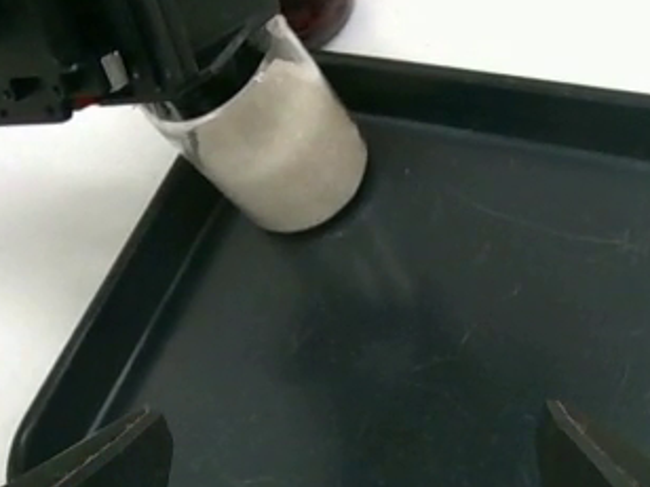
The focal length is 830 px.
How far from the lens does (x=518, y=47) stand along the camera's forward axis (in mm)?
377

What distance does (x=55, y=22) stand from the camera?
0.689 ft

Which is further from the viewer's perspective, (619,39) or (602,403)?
(619,39)

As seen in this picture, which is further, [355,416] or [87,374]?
[87,374]

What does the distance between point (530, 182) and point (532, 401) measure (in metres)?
0.095

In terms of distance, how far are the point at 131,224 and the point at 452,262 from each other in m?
0.168

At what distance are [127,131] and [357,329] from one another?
19.0cm

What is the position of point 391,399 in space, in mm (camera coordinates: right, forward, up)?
(25, 312, -60)

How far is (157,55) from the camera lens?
213mm

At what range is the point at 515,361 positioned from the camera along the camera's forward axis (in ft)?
0.984

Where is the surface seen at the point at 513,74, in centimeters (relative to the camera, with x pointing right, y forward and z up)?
(8.4, 37.1, 7.4)

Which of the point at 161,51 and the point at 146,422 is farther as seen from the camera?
the point at 161,51

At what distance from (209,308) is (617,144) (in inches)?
7.25

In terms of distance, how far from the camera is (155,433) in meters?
0.140

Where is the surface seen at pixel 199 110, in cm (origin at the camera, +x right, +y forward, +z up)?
(-4.4, 30.1, 4.6)

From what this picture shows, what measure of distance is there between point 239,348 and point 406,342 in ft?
0.243

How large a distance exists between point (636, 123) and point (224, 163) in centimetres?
15.8

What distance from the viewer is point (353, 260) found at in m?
0.352

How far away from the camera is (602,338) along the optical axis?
292mm

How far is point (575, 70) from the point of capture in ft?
1.176

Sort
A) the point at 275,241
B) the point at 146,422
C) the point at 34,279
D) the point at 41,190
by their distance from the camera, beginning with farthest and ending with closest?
the point at 41,190, the point at 34,279, the point at 275,241, the point at 146,422

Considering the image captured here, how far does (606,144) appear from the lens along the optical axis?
32.7 cm

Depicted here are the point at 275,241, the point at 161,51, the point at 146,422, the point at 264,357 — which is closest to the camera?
the point at 146,422
